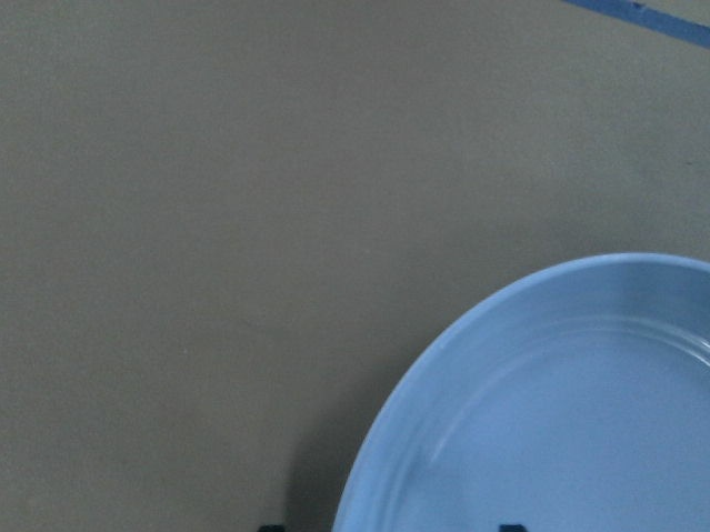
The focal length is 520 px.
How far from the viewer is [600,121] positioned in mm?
198

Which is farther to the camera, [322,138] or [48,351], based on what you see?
[322,138]

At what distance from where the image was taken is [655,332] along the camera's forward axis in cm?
17.4

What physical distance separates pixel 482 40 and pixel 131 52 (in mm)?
124

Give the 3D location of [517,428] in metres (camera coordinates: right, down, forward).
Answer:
(0.051, 0.051, 0.163)

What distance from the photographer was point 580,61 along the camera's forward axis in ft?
0.658

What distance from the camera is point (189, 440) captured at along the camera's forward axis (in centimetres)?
15.5

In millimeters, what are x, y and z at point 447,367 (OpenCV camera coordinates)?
(28, 30, 155)

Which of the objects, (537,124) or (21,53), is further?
(537,124)

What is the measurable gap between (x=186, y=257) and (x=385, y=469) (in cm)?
8.8

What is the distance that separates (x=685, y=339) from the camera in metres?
0.174

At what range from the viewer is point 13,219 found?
0.156 meters

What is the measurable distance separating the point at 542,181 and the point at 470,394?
0.274 feet

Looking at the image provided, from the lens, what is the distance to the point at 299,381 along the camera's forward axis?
0.163 meters

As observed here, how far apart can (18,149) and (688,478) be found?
0.786ft

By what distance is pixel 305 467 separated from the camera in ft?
0.522

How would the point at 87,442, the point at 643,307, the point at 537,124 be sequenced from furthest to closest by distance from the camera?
the point at 537,124 → the point at 643,307 → the point at 87,442

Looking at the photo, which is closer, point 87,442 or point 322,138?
point 87,442

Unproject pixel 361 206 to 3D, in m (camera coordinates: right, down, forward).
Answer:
(0.002, -0.020, 0.175)

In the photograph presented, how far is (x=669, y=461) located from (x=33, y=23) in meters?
0.252

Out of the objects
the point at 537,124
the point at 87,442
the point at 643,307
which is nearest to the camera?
the point at 87,442

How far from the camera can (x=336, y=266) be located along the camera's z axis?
0.171 meters

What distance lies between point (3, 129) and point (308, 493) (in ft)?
0.481
